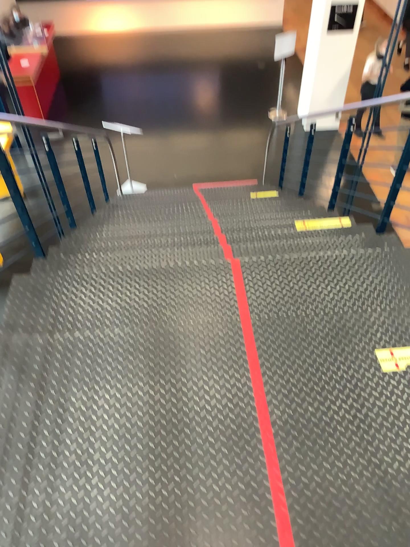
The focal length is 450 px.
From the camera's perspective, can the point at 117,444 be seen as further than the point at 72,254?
No

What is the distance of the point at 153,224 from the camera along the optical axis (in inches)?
142

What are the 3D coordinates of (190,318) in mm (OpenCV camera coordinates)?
(-65, 235, 2104)

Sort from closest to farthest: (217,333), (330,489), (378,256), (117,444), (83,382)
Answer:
(330,489), (117,444), (83,382), (217,333), (378,256)

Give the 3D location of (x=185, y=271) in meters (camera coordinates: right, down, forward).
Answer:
(-0.10, 0.02, 2.38)

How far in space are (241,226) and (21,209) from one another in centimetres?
148

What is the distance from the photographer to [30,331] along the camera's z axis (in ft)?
6.82

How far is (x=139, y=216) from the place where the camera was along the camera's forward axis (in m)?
4.03

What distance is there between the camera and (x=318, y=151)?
453cm

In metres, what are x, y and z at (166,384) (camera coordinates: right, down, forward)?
(-0.15, 0.48, 1.87)

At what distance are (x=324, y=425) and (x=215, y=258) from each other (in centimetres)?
108

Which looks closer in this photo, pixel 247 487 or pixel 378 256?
pixel 247 487

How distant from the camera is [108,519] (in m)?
1.54

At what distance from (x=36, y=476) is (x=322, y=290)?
146 cm

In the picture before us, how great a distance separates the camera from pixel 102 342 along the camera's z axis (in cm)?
203

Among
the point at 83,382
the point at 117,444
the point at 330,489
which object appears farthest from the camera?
the point at 83,382

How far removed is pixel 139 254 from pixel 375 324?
1.37 m

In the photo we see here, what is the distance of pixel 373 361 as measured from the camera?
6.29ft

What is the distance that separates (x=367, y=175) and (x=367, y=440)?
202cm

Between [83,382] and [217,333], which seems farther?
[217,333]

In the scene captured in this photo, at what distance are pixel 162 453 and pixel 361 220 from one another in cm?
242

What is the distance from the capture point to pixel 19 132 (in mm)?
2535

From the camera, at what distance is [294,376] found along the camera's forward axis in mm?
1891
